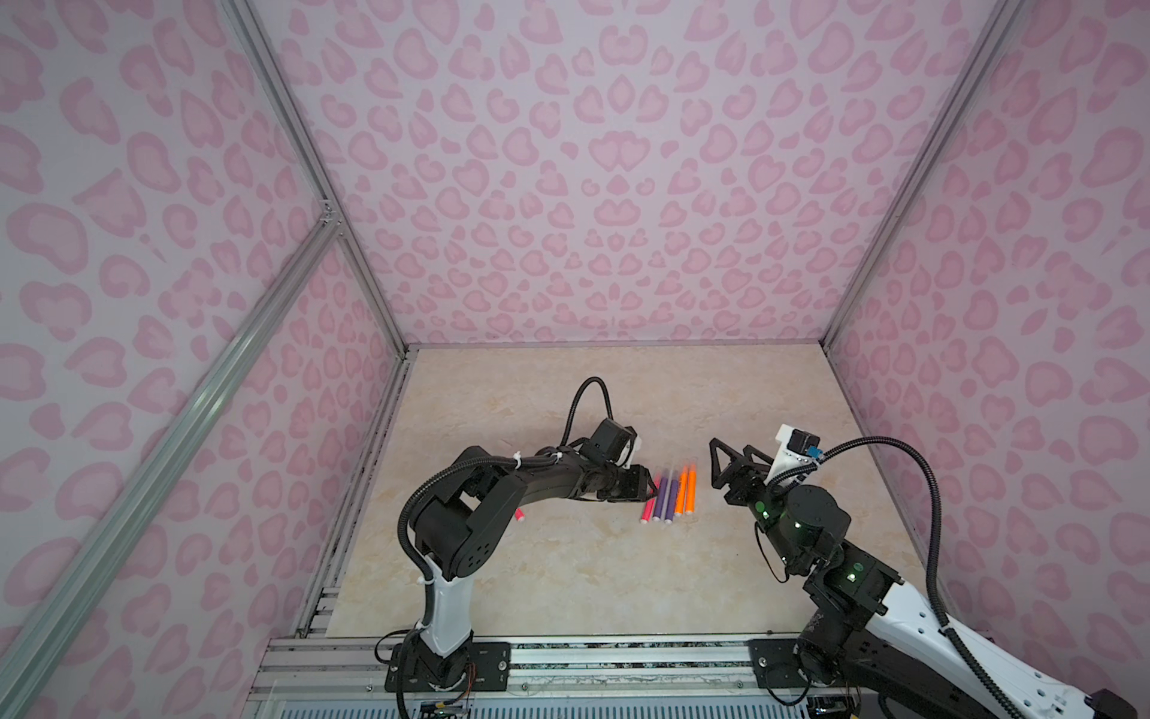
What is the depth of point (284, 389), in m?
0.828
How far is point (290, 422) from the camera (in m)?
0.846
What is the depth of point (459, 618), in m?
0.620
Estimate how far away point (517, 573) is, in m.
0.854
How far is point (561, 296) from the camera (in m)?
1.142
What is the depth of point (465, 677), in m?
0.734
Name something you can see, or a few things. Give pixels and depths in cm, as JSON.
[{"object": "aluminium base rail", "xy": [529, 667], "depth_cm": 76.0}, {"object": "diagonal aluminium frame bar", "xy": [319, 241], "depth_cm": 87.1}]
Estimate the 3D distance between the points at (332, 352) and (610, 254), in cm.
66.1
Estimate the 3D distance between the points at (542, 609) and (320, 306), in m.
0.755
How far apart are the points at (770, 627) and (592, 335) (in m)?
0.790
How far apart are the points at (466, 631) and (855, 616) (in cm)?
51.6
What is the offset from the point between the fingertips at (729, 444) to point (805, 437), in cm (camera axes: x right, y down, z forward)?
6.5, -2.7, -12.5
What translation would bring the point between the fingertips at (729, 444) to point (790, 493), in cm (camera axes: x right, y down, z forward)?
1.9, 3.6, -18.3
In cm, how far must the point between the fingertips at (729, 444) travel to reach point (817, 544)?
22.0
